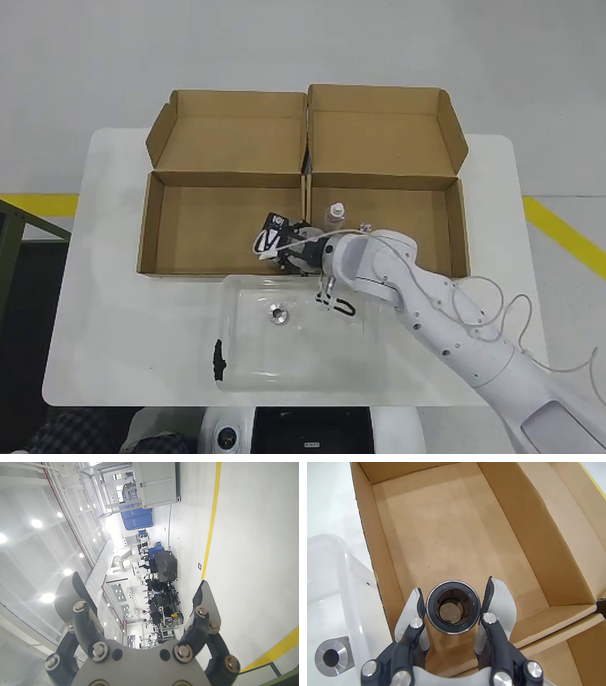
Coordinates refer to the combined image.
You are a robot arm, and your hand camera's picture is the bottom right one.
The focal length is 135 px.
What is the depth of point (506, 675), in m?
0.06
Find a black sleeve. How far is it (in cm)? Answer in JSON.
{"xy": [452, 628], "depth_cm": 11.6}
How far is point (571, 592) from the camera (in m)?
0.16
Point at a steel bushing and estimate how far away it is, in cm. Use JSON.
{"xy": [332, 656], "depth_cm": 13.3}
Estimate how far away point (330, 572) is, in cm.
14.8
